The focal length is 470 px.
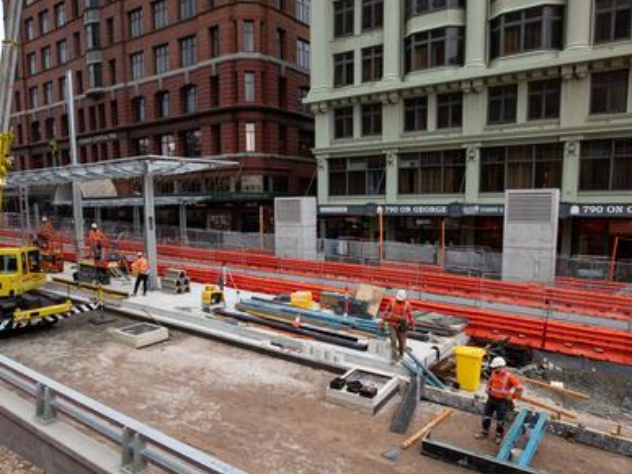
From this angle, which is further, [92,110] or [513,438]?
[92,110]

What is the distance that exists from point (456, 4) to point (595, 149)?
10521 millimetres

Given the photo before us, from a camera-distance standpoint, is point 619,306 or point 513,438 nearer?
point 513,438

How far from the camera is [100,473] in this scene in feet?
19.3

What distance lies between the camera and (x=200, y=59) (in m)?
35.8

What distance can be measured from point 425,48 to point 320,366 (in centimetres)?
2123

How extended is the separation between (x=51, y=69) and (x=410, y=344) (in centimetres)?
5117

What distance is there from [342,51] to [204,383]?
2468 cm

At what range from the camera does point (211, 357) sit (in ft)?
40.1

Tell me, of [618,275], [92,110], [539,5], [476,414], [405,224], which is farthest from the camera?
[92,110]

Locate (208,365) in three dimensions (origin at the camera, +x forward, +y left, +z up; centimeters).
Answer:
(1164, 272, -321)

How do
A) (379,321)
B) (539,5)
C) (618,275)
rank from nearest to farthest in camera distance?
(379,321), (618,275), (539,5)

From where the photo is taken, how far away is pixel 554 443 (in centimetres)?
835

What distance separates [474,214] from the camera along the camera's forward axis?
25.8 metres

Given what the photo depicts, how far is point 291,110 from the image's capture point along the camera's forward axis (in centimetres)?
3739

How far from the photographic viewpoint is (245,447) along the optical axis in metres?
7.94

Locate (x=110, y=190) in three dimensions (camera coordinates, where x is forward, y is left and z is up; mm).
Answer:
(32555, 14598, 3280)

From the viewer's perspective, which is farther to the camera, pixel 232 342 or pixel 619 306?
pixel 619 306

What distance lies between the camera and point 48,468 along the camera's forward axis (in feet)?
22.1

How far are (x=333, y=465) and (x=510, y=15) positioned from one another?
24.1 metres

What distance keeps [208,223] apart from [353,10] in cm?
1849

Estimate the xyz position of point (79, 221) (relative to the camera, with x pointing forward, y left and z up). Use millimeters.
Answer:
(23837, 12330, 799)

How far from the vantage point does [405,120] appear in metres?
27.9
